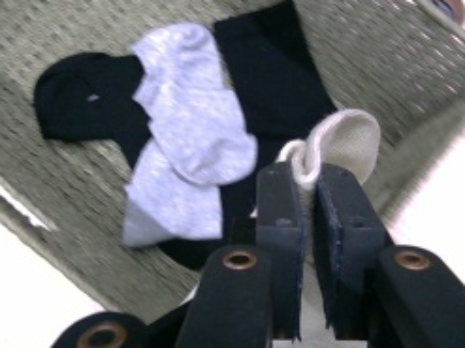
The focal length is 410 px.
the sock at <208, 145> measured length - 0.14 metres
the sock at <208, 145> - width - 0.07 metres
